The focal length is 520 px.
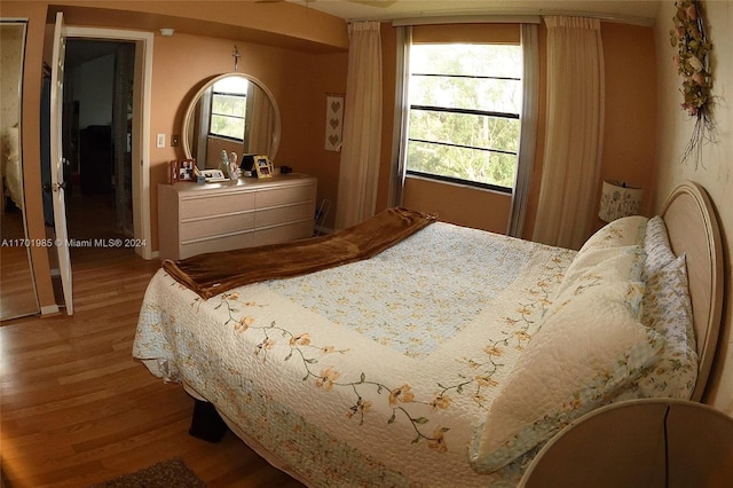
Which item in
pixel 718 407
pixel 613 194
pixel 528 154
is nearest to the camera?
pixel 718 407

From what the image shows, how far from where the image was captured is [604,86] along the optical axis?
3.84 metres

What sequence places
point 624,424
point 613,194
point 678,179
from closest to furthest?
point 624,424, point 678,179, point 613,194

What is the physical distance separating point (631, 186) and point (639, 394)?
2.89 metres

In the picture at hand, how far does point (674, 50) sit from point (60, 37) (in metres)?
3.53

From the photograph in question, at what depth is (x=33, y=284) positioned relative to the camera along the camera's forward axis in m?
3.36

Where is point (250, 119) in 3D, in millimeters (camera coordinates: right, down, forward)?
(-1135, -1214, 5078)

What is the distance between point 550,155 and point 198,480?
3.27 m

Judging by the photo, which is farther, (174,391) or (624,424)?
(174,391)

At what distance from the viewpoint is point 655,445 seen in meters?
0.78

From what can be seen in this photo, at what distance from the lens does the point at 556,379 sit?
133 cm

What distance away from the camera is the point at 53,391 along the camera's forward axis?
2.59 meters

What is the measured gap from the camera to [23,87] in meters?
3.07

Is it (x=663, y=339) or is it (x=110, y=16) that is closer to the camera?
(x=663, y=339)

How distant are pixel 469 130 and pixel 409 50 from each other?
0.90m

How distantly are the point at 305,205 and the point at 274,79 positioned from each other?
1.30 meters

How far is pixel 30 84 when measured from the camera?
121 inches

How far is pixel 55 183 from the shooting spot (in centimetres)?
323

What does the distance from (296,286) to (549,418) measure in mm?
1334

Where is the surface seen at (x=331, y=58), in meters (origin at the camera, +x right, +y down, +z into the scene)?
(-0.36, -1.91, 5.36)

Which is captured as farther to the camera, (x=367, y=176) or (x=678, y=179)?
(x=367, y=176)

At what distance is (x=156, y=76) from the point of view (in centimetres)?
438

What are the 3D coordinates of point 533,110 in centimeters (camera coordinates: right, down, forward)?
(132, -105, 411)
